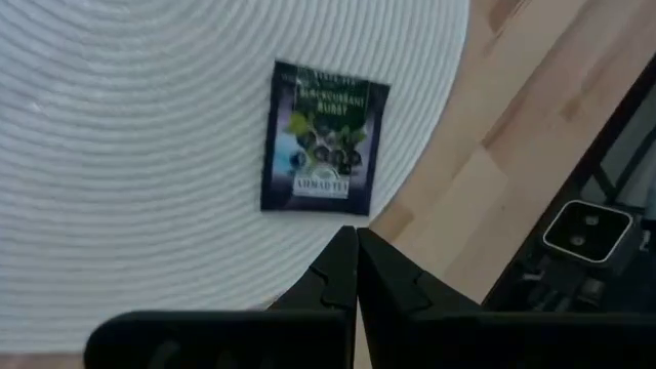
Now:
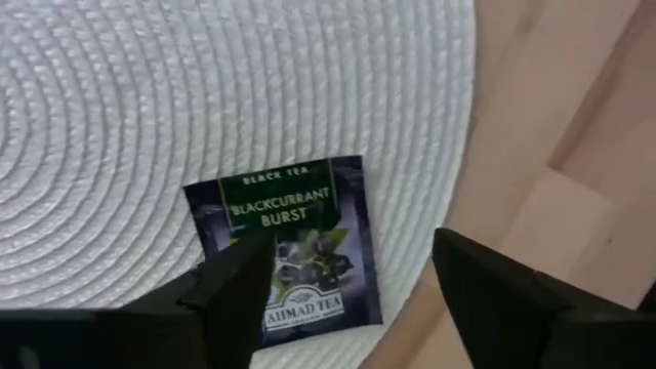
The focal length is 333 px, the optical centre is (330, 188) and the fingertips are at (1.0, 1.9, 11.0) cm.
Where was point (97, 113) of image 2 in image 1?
out of view
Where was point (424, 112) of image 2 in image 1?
[427, 76]
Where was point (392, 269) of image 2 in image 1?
[383, 177]
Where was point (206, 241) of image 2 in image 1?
[275, 103]
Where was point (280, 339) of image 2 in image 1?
[300, 204]
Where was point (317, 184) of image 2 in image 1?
[359, 94]
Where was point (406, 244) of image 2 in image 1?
[396, 162]
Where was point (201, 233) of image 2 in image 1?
[273, 96]
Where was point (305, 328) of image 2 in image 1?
[319, 202]
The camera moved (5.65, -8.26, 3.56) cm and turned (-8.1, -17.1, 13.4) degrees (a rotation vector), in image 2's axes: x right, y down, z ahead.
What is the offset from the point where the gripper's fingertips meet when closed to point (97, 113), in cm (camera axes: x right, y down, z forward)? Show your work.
In image 1: out of view, so can't triangulate
Estimated depth ~ 11.2 cm
Right of the camera = (x - centre x) * depth / focal length = (97 - 330) * 11.2 / 333 = -7.8 cm
Down from the camera = (y - centre y) * depth / focal length = (113 - 188) * 11.2 / 333 = -2.5 cm
Offset = (right, down, depth) - fingertips = (-7.8, -2.5, 11.2) - (1.0, 1.9, 11.0) = (-8.8, -4.4, 0.2) cm
Between the fingers? no
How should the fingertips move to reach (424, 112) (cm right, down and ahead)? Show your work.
In image 1: (427, 76)
Lens distortion: small
With the camera's turn undone = (427, 76) rotated by (8.1, 17.1, -13.4) degrees = (517, -37)
Disparity in y = -37 - 112 = -149 px
Pixels from centre = -37 - 188 = -225 px
Depth = (focal length * move down - pixels from centre * move ahead) / disparity = (333 * (-8.26) - (-225) * 3.56) / (-149) = (-2750.58 - (-801)) / (-149) = -1949.58 / (-149) = 13.1 cm
Right of the camera = (x - centre x) * depth / focal length = (424 - 330) * 13.1 / 333 = 3.7 cm
Down from the camera = (y - centre y) * depth / focal length = (112 - 188) * 13.1 / 333 = -3.0 cm
Offset = (right, down, depth) - fingertips = (3.7, -3.0, 13.1) - (1.0, 1.9, 11.0) = (2.7, -4.9, 2.1) cm
Between the fingers? no
